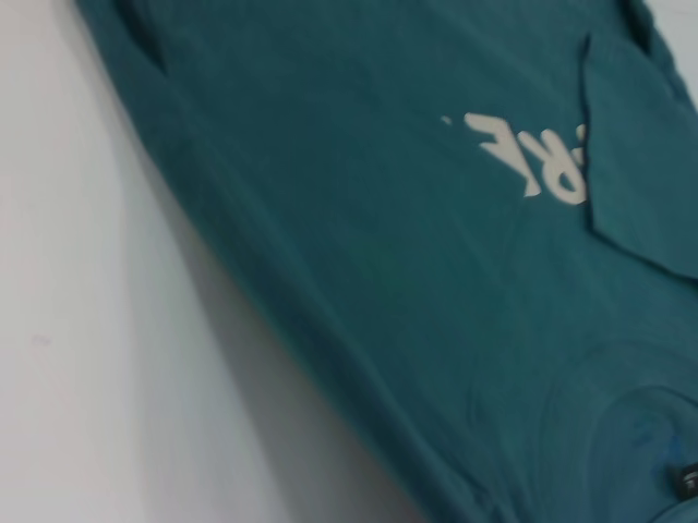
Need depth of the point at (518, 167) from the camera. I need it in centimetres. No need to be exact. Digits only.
36
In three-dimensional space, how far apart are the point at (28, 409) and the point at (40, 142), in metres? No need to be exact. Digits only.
0.10
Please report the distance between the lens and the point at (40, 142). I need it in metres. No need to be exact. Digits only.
0.23
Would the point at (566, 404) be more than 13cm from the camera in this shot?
Yes.
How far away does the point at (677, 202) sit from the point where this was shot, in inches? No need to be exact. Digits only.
17
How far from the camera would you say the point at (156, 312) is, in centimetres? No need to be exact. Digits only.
22
